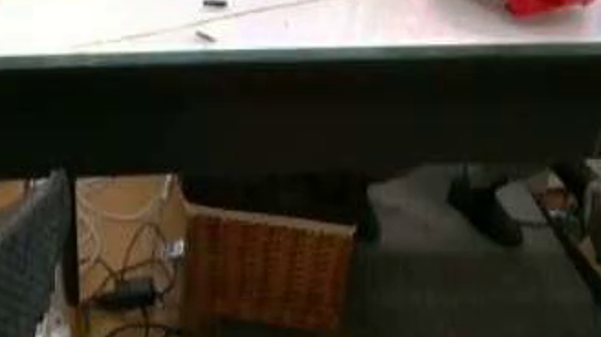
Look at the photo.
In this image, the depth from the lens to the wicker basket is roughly 106.2 centimetres.
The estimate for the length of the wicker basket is 29.3 centimetres.
